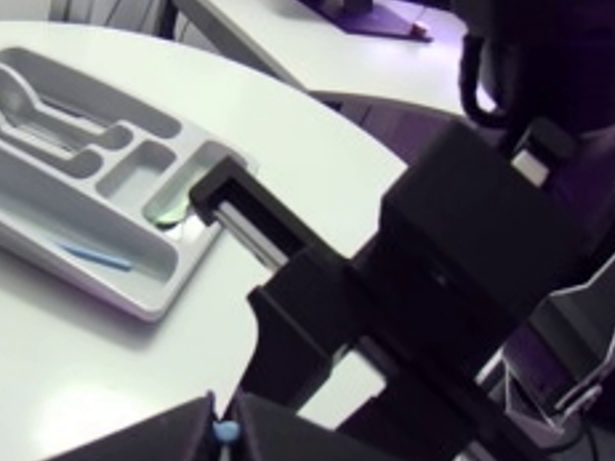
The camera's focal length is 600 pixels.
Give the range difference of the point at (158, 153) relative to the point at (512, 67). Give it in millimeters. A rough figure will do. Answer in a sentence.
With the point at (512, 67) set to zero depth, the point at (158, 153) sits at 478 mm.
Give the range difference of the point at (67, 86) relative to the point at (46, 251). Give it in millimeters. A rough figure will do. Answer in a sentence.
With the point at (46, 251) set to zero depth, the point at (67, 86) sits at 234 mm.
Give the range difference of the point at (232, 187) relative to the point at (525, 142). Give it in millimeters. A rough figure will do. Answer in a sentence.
With the point at (525, 142) set to zero depth, the point at (232, 187) sits at 56 mm.
